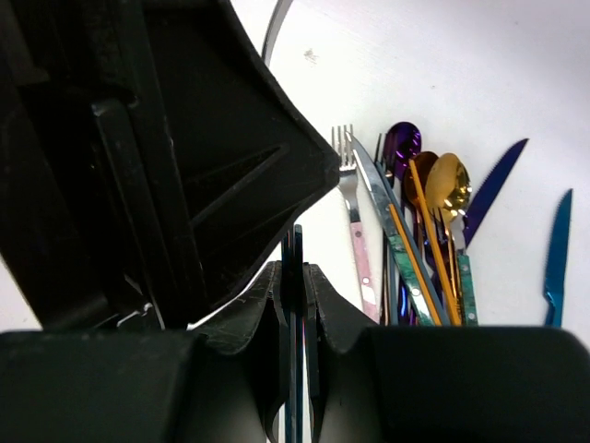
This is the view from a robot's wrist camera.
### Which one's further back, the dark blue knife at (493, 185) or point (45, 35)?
the dark blue knife at (493, 185)

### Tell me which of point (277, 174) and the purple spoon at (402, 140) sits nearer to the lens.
point (277, 174)

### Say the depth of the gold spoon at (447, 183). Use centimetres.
35.0 centimetres

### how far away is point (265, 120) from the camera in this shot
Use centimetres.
9.9 centimetres

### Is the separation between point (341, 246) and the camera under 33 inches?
yes

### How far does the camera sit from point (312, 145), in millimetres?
118 millimetres

